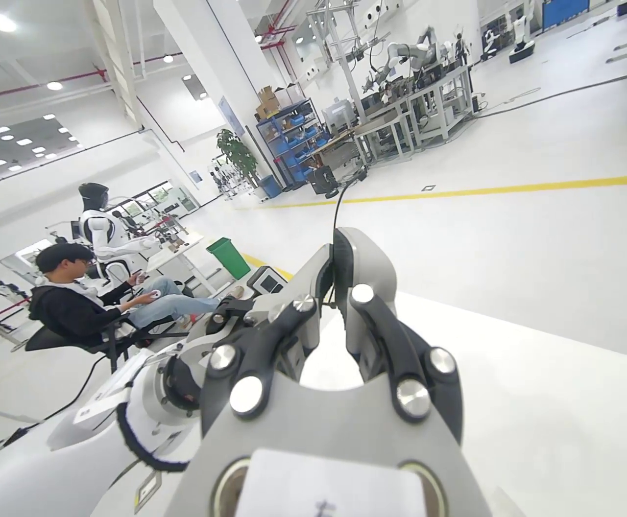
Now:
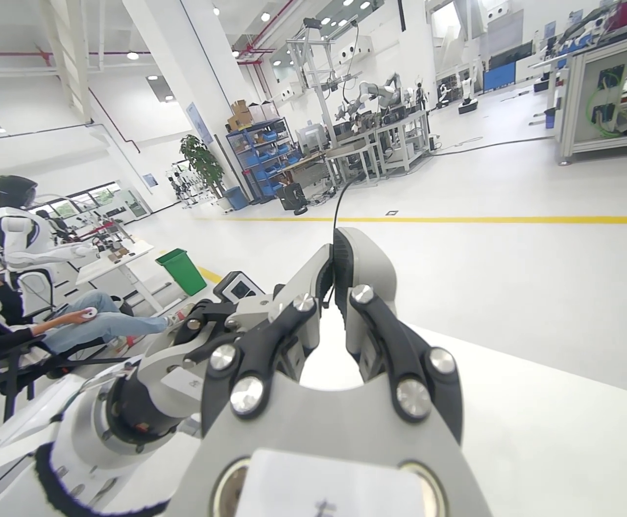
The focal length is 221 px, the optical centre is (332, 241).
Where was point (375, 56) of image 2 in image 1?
[406, 11]
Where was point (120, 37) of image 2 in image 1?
[156, 43]
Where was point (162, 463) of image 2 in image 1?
hidden
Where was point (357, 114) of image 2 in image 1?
[387, 82]
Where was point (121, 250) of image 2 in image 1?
[177, 241]
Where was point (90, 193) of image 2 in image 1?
[149, 192]
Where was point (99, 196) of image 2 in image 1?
[157, 195]
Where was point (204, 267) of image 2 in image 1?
[247, 253]
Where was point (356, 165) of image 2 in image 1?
[387, 139]
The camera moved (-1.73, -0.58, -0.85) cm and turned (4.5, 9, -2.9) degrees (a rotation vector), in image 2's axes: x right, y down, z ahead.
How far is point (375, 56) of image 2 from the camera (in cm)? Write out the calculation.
In image 1: (406, 11)
Lens distortion: small
Corrected for the turn = (406, 11) rotated by (-4.5, -9, 2.9) degrees = (375, 55)
Shift in y = 55 − 56 = -1 px, too small to triangulate
Estimated depth ≈ 537.4 cm
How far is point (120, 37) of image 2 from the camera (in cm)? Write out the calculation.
In image 1: (156, 43)
Lens distortion: small
Corrected for the turn = (156, 43) rotated by (-4.5, -9, 2.9) degrees = (118, 37)
Shift in x = 118 − 120 = -2 px, too small to triangulate
Estimated depth ≈ 468.1 cm
